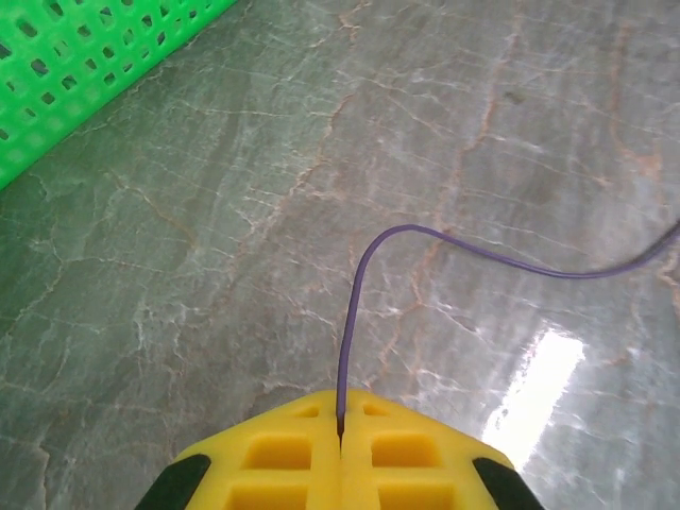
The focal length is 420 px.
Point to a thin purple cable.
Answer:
(424, 231)

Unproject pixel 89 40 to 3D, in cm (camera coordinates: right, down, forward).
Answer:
(-6.5, -5.7, 11.0)

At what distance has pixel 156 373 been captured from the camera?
13.3 cm

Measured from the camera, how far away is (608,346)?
151 mm

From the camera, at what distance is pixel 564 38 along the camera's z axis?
7.13 inches

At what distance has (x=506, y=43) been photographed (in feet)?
0.582

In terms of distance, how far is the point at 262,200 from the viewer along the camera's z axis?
15.0cm

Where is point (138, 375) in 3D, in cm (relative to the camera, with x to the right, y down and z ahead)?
(-6.2, 3.8, 13.2)

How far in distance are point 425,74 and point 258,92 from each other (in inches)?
2.67

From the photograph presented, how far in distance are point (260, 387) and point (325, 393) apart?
0.054 metres

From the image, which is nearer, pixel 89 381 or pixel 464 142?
pixel 89 381

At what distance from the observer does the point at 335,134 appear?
0.159 metres

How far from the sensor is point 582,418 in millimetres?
144

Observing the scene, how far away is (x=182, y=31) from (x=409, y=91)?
8.7 centimetres

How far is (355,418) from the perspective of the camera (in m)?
0.077

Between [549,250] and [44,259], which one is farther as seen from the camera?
[549,250]

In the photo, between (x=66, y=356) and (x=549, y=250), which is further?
(x=549, y=250)

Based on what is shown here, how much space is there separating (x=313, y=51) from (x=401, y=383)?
131 mm
